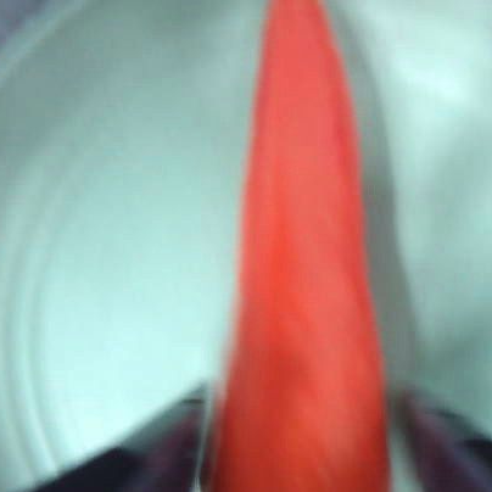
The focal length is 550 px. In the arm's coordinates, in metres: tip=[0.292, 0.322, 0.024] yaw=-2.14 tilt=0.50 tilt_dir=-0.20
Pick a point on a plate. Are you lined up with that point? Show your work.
Plate: pixel (55, 244)
Going straight down, the gripper lands at: (307, 396)
Offset right in the image ≈ -0.079 m
Offset up in the image ≈ 0.041 m
Image right, in the arm's axes = (cos(yaw), sin(yaw)) = (cos(-2.14), sin(-2.14)) = (-0.539, -0.842)
Image up, in the arm's axes = (-sin(yaw), cos(yaw)) = (0.842, -0.539)
Move = offset right × image right + offset up × image up = -0.079 × (-0.539, -0.842) + 0.041 × (0.842, -0.539) = (0.077, 0.044) m
Target = tip + move = (0.292, 0.322) + (0.077, 0.044) = (0.369, 0.366) m
Distance to move = √(0.077² + 0.044²) = 0.089 m
Lined up (within 0.02 m)? 0.089 ≥ 0.02, so no
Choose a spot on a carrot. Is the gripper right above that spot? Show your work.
Carrot: pixel (298, 303)
Going straight down, the gripper lands at: (307, 396)
Offset right in the image ≈ 0.003 m
Offset up in the image ≈ 0.021 m
Image right, in the arm's axes = (cos(yaw), sin(yaw)) = (cos(-2.14), sin(-2.14)) = (-0.539, -0.842)
Image up, in the arm's axes = (-sin(yaw), cos(yaw)) = (0.842, -0.539)
Move = offset right × image right + offset up × image up = 0.003 × (-0.539, -0.842) + 0.021 × (0.842, -0.539) = (0.016, -0.014) m
Target = tip + move = (0.292, 0.322) + (0.016, -0.014) = (0.308, 0.308) m
Distance to move = √(0.016² + (-0.014)²) = 0.021 m
Lined up (within 0.02 m)? 0.021 ≥ 0.02, so no
